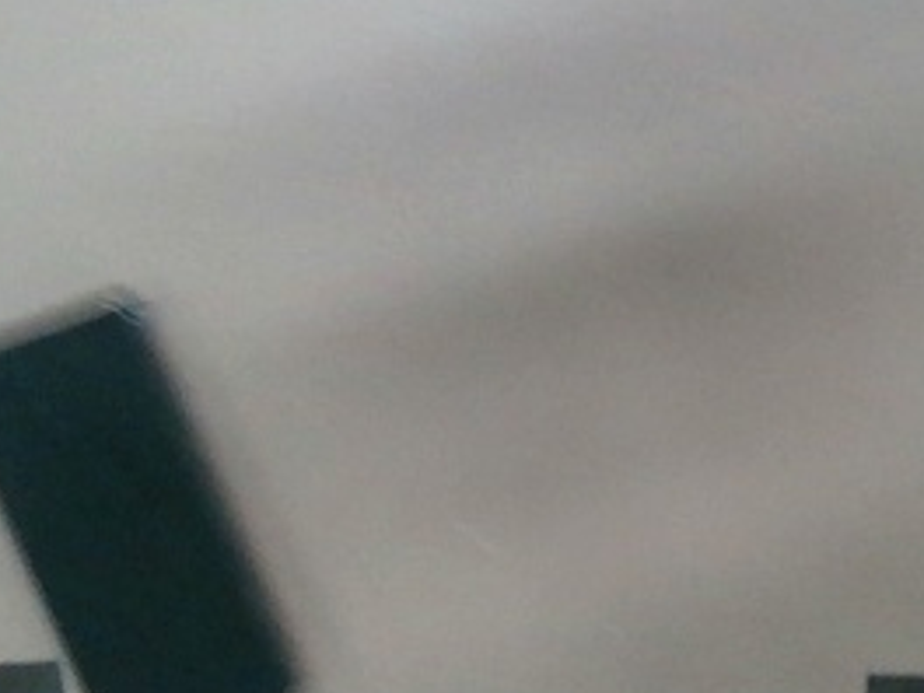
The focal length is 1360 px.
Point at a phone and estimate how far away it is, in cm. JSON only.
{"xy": [117, 523], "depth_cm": 46.4}
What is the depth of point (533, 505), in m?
0.464
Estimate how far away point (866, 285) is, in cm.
44.8
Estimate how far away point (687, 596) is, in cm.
47.0
